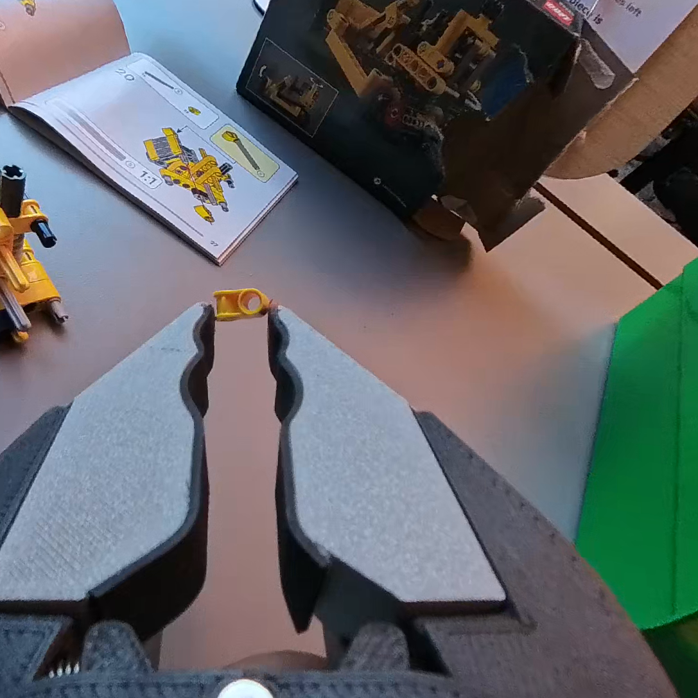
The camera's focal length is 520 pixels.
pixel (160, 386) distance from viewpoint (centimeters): 9.5
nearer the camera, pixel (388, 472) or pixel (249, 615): pixel (388, 472)
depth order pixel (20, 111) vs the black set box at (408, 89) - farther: black set box at (408, 89)
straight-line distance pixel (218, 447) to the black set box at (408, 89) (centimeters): 22.4
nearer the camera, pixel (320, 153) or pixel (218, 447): pixel (218, 447)
